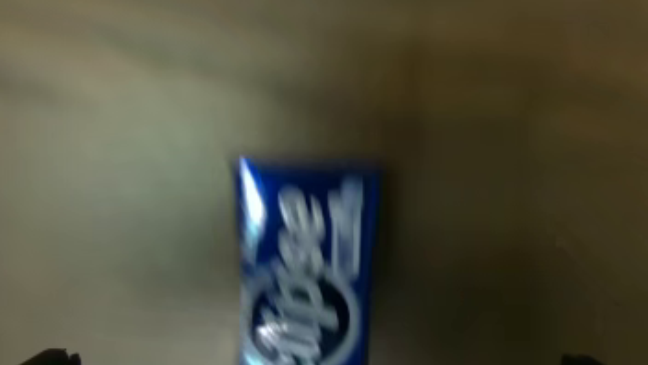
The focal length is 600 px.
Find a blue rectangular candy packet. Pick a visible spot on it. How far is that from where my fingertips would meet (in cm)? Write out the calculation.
Where the fingertips would meet: at (330, 351), depth ≈ 9.8 cm
Blue rectangular candy packet: at (304, 203), depth ≈ 19.6 cm
Forward = object depth − fingertip depth = 19.6 − 9.8 = 9.8 cm
Right of the fingertips ≈ -0.8 cm
Down from the fingertips ≈ -1.9 cm
Straight-line distance = √(forward² + right² + down²) = √(9.8² + (-0.8)² + (-1.9)²) = 10.0 cm
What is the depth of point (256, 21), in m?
0.210
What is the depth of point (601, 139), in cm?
21.3
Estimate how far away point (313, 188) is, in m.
0.196
